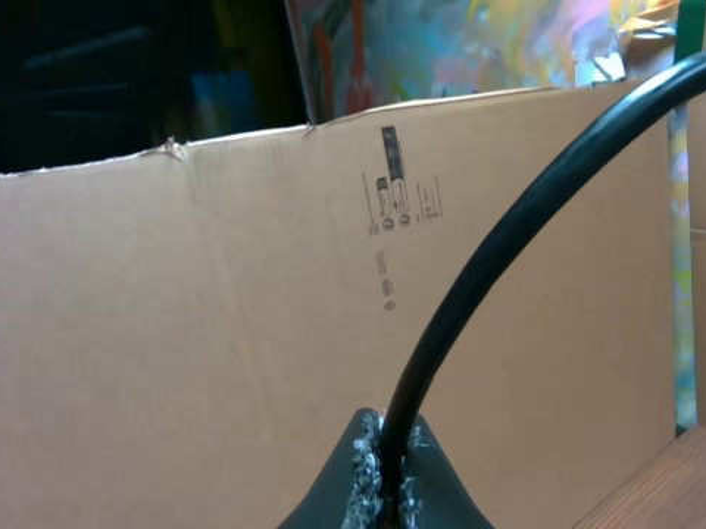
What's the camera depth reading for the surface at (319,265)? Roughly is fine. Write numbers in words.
Five hundred forty-six millimetres.

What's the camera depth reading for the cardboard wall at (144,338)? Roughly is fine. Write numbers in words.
Four hundred seventy-five millimetres.

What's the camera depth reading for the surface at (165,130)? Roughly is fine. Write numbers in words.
Two thousand nineteen millimetres.

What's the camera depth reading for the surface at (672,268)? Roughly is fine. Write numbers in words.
Eight hundred ninety-nine millimetres.

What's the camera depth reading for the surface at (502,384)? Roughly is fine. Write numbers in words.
Seven hundred one millimetres.

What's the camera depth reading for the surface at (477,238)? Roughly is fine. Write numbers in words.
Six hundred forty-six millimetres.

